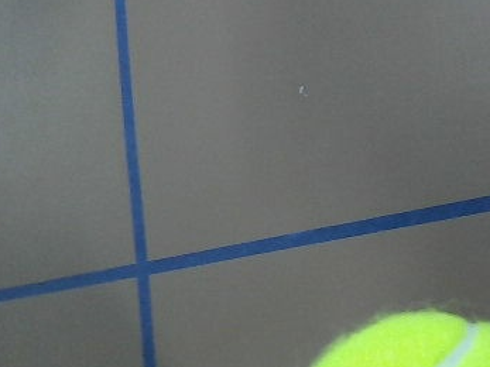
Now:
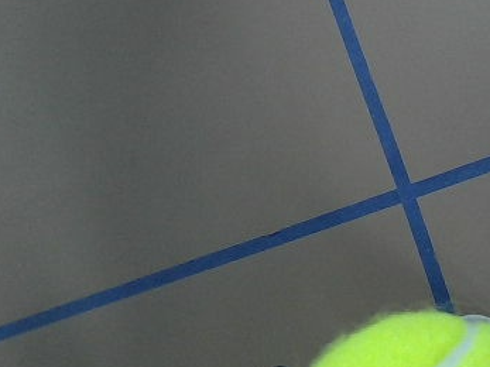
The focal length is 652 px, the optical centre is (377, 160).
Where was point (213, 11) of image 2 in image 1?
[38, 87]
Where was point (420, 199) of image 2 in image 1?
[152, 276]
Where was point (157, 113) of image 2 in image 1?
out of view
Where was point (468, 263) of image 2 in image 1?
[175, 342]
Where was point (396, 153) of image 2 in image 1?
[142, 232]
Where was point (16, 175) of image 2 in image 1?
out of view
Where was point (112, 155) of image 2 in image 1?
out of view
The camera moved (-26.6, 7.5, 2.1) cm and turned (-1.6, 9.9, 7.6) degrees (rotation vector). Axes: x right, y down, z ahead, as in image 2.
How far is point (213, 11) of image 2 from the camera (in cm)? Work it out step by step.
Same point in image 1: (38, 87)
Lens distortion: small
Without the rotation = (38, 87) rotated by (1.6, -9.9, -7.6) degrees = (-131, 118)
Parallax in x = -131 - 213 = -344 px
Pixels from centre = -131 - 377 = -508 px
Depth = (focal length * move right - pixels from centre * move ahead) / parallax = (652 * (-26.6) - (-508) * 2.1) / (-344) = (-17343.2 - (-1066.8)) / (-344) = -16276.4 / (-344) = 47.3 cm
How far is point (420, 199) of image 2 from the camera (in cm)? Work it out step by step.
Same point in image 1: (152, 276)
Lens distortion: small
Without the rotation = (152, 276) rotated by (1.6, -9.9, -7.6) degrees = (37, 304)
Parallax in x = 37 - 420 = -383 px
Pixels from centre = 37 - 377 = -340 px
Depth = (focal length * move right - pixels from centre * move ahead) / parallax = (652 * (-26.6) - (-340) * 2.1) / (-383) = (-17343.2 - (-714)) / (-383) = -16629.2 / (-383) = 43.4 cm
